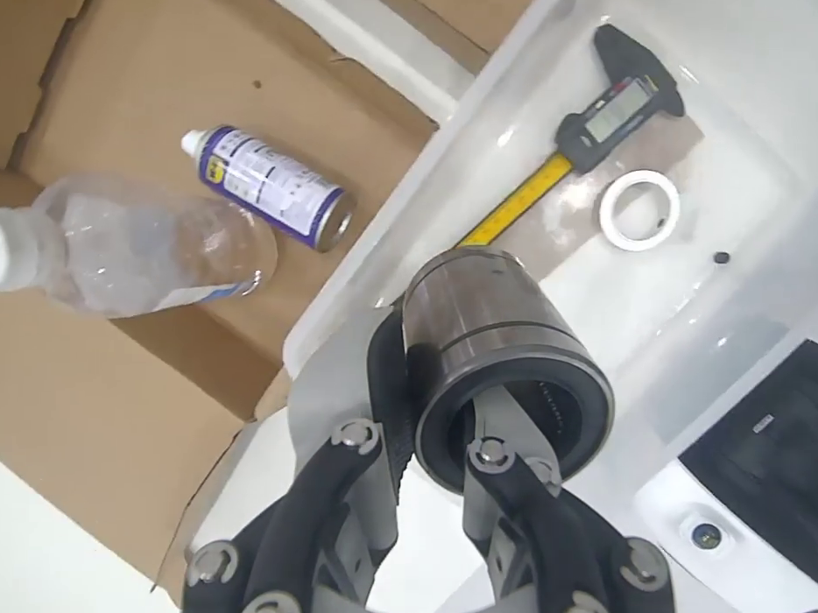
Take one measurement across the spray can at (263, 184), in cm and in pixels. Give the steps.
True size ≈ 4.2 cm
Edges: (248, 210), (282, 153)
Size in pixels = √((282 − 248)² + (210 − 153)²) = 66 px
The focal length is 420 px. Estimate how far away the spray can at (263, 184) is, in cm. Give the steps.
Depth = focal length × true size ÷ size in pixels = 420 × 4.2 ÷ 66 = 26.7 cm
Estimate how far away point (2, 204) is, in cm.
28.6
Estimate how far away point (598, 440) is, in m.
0.123
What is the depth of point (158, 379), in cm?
28.0
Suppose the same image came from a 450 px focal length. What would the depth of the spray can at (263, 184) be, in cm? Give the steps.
Depth = focal length × true size ÷ size in pixels = 450 × 4.2 ÷ 66 = 28.6 cm
